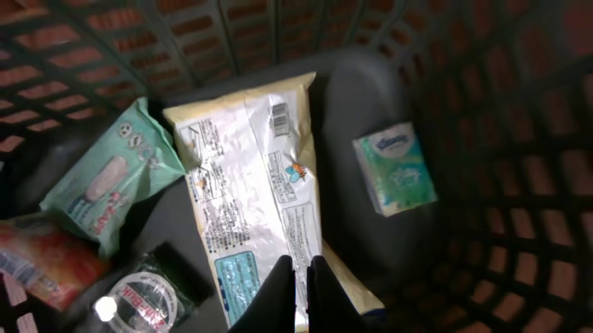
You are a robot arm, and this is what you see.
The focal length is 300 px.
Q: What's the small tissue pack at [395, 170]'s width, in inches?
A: Something like 2.1 inches.
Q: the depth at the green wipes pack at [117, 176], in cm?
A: The camera is 22.8 centimeters from the green wipes pack at [117, 176].
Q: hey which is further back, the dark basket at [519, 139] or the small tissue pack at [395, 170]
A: That's the small tissue pack.
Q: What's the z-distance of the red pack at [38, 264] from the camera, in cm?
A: Looks like 20.7 centimeters.
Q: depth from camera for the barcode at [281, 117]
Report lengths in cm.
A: Estimated at 23.6 centimeters.
